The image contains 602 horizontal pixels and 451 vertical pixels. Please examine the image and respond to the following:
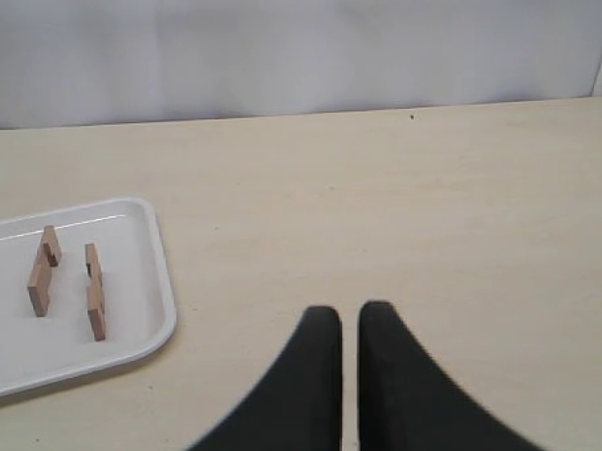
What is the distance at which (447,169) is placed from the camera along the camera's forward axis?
0.604 meters

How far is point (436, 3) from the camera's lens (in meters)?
0.671

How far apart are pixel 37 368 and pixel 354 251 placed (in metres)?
0.228

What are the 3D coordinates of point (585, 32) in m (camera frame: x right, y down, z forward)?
(0.307, -0.209, 0.694)

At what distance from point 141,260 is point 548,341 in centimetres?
29.2

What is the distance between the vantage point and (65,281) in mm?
482

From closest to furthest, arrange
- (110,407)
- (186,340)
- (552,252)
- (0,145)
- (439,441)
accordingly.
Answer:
(439,441) < (110,407) < (186,340) < (552,252) < (0,145)

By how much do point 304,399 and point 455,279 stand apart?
1.299 feet

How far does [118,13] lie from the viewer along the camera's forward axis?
0.665 m

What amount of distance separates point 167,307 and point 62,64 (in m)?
0.374

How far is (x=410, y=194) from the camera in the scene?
1.859ft

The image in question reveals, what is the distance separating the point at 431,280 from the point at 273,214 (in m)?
0.152

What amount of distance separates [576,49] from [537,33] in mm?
50

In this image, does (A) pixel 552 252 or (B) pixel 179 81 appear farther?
(B) pixel 179 81

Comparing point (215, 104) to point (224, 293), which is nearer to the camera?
point (224, 293)

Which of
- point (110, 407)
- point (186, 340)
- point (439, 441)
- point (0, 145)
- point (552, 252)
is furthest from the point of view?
point (0, 145)

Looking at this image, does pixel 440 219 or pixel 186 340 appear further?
pixel 440 219

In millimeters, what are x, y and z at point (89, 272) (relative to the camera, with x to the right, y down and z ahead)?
(-144, 32, 456)

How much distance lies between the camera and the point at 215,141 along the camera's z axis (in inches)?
26.76

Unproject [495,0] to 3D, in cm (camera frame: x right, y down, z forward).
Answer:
(20.3, -23.5, 67.2)

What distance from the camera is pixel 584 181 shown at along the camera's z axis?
574 mm

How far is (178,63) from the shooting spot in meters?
0.699

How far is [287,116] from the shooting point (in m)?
0.731
